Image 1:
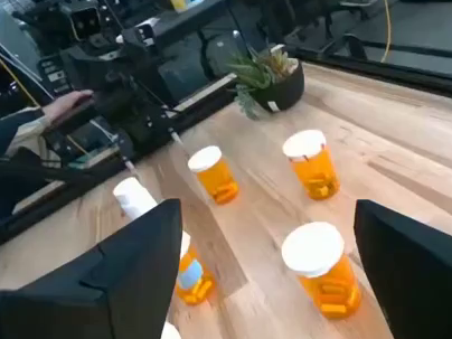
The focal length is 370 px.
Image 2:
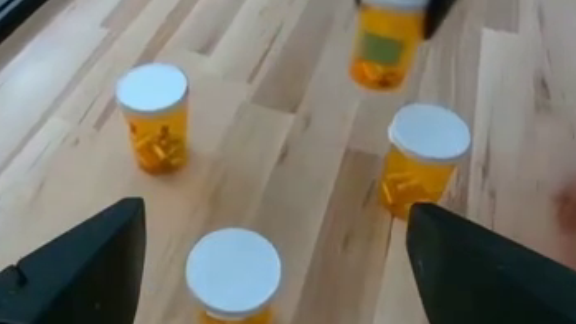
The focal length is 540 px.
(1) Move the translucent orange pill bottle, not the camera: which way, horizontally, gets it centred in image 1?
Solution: left
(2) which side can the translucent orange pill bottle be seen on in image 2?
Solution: left
